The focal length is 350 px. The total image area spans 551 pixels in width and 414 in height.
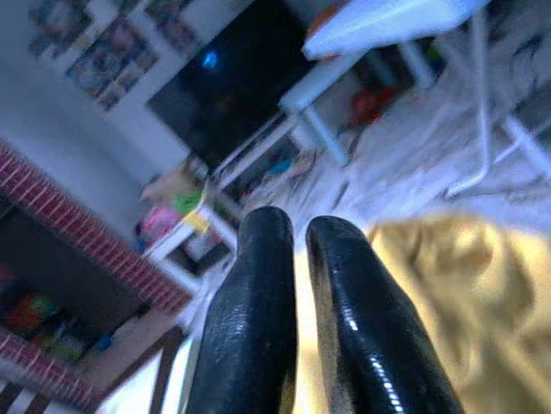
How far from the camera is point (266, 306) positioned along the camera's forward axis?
0.060 meters

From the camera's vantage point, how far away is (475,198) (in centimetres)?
109.8

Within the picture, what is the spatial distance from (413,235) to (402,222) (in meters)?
0.013

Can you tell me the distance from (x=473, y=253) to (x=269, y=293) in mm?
227

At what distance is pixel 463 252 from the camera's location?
0.799 ft

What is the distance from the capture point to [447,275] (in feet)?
0.745

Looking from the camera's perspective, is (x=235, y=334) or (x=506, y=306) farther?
(x=506, y=306)

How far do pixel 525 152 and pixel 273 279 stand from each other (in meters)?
1.321

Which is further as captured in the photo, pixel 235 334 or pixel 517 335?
pixel 517 335

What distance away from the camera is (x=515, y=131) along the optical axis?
1155 mm

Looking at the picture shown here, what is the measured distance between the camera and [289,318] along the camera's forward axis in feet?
0.200

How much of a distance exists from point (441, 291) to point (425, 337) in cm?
17.2

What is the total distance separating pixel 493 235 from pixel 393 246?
0.080 meters

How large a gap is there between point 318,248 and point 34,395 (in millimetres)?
1145

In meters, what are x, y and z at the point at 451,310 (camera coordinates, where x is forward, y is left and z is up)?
(0.193, -0.096, -0.058)

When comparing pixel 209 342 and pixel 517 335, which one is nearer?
pixel 209 342

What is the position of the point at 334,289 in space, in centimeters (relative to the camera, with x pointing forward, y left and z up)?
(6.8, -1.1, -1.6)

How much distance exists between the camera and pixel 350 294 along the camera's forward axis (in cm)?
6.4

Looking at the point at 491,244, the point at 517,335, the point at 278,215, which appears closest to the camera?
the point at 278,215

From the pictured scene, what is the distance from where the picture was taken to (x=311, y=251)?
9.9 cm

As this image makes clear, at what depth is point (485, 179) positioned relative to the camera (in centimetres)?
112.8

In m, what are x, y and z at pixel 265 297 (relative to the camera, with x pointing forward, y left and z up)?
(0.061, 0.002, -0.016)

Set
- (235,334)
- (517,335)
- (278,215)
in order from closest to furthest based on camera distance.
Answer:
(235,334), (278,215), (517,335)
